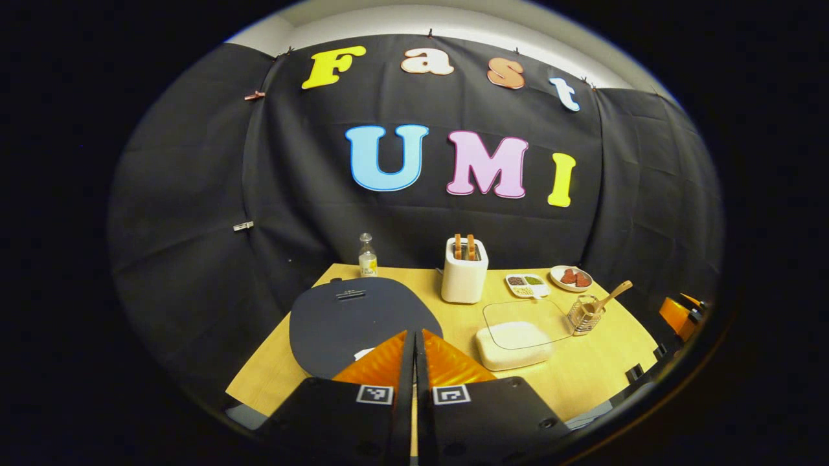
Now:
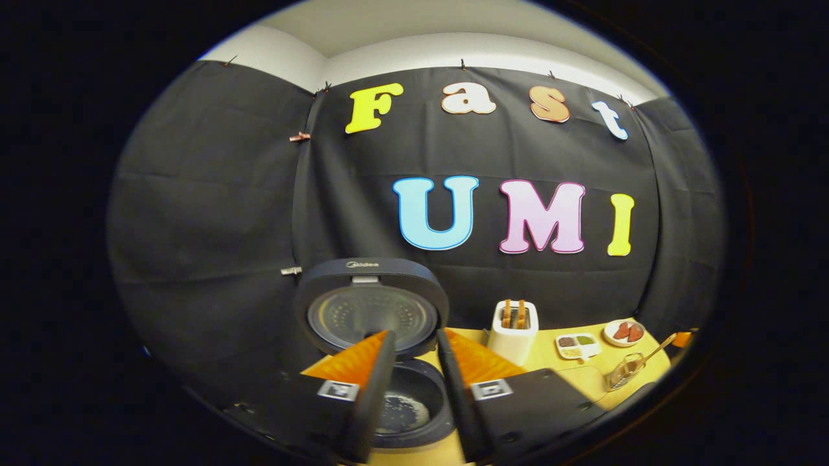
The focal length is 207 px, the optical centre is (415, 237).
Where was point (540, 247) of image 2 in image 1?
[484, 190]
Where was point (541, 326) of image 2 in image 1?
[490, 264]
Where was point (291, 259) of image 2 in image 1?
[242, 214]
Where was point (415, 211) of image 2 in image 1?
[366, 155]
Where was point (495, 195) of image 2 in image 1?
[444, 143]
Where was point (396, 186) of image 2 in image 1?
[349, 133]
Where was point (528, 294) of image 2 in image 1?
[475, 233]
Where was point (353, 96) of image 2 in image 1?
[315, 57]
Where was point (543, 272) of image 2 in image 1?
[488, 213]
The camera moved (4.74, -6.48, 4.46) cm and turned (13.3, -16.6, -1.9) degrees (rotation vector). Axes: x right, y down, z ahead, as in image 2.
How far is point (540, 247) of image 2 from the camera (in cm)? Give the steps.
Match in image 1: (484, 190)
Lens distortion: too large to triangulate
Estimated depth ≈ 65.9 cm
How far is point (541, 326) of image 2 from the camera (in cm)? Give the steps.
Match in image 1: (490, 264)
Lens distortion: too large to triangulate
Estimated depth ≈ 66.2 cm
